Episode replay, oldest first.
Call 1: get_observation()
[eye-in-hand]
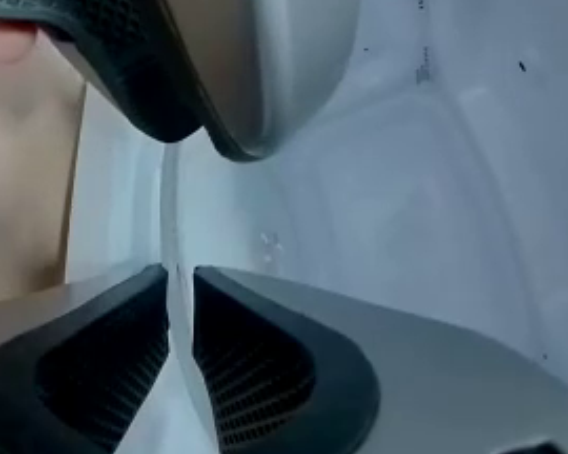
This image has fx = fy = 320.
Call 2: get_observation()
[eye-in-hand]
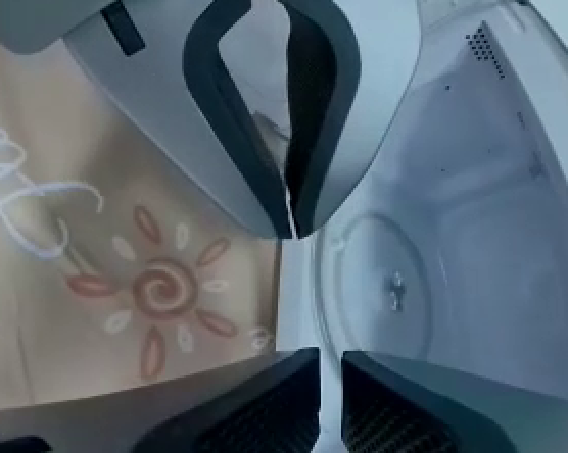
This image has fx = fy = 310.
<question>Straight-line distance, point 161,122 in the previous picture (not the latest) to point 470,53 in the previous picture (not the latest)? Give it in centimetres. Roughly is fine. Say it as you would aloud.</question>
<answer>twenty-three centimetres</answer>
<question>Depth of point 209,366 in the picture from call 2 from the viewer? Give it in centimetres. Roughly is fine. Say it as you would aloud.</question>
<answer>twenty-one centimetres</answer>
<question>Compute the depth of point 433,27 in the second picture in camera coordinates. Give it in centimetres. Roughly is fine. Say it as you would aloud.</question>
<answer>seventeen centimetres</answer>
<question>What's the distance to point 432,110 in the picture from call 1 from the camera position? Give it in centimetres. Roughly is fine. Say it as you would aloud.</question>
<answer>thirty-one centimetres</answer>
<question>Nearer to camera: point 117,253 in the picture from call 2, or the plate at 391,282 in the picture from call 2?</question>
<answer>point 117,253 in the picture from call 2</answer>
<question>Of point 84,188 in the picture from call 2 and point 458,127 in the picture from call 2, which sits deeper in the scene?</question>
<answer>point 458,127 in the picture from call 2</answer>
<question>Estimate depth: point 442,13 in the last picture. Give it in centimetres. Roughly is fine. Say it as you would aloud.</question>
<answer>sixteen centimetres</answer>
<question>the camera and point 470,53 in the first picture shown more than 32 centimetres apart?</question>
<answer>no</answer>
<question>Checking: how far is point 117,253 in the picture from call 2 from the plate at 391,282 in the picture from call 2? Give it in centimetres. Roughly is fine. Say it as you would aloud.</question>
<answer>twenty-four centimetres</answer>
